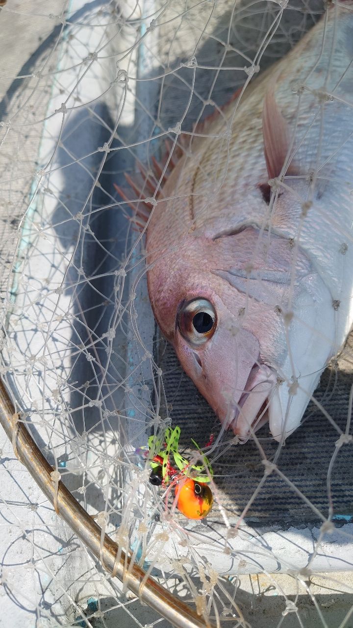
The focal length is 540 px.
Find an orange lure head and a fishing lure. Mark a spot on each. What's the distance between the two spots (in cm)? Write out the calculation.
Orange lure head: at (193, 498), depth ≈ 34.0 cm
Fishing lure: at (181, 474), depth ≈ 35.5 cm
Gap in the image plane ≈ 1.3 cm
Depth gap = 35.5 - 34.0 = 1.5 cm
Distance = √(gap in the image plane² + depth gap²) = √(1.3² + 1.5²) = 2.0 cm
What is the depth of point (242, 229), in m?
0.354
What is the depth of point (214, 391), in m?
0.331
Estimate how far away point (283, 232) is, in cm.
34.1
